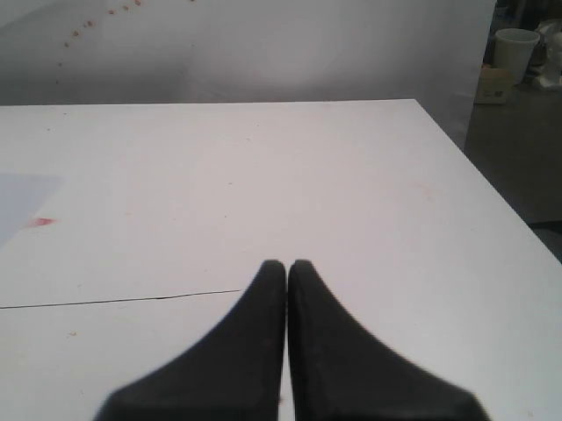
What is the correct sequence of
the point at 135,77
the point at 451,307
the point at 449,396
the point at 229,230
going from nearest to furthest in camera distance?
the point at 449,396
the point at 451,307
the point at 229,230
the point at 135,77

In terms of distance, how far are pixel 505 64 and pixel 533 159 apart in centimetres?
105.6

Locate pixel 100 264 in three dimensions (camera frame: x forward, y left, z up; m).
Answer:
(0.374, 0.154, -0.062)

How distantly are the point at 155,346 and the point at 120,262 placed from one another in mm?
98

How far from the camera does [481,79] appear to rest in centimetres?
257.0

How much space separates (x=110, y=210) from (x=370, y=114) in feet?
1.310

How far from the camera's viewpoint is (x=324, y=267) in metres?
0.377

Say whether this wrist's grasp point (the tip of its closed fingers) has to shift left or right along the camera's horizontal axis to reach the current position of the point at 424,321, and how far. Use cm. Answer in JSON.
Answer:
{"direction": "right", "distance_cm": 10.8}

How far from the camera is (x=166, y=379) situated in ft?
0.198

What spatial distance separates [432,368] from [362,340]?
25.6 cm

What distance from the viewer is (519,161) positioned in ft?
6.746

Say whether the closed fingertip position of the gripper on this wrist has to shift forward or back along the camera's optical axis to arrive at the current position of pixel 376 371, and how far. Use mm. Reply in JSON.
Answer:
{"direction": "back", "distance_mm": 56}

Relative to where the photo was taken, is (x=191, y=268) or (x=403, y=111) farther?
(x=403, y=111)

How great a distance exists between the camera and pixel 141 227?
1.363ft

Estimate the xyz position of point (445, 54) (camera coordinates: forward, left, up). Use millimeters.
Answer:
(717, -272, 227)

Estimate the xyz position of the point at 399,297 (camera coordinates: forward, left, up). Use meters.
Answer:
(0.349, -0.095, -0.084)

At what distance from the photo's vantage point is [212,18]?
0.666m

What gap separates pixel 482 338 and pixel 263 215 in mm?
219

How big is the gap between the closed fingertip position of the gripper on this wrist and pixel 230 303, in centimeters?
23.1

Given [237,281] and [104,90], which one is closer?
[237,281]

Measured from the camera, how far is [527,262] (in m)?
0.386

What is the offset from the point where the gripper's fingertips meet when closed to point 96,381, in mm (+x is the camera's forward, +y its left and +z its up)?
(163, 121, -89)

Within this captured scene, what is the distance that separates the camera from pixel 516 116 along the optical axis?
2517 mm

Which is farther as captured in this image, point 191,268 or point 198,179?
point 198,179

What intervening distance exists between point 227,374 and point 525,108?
2990mm

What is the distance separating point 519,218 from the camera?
43.9 centimetres

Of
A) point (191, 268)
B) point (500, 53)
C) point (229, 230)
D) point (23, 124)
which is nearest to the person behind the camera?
point (191, 268)
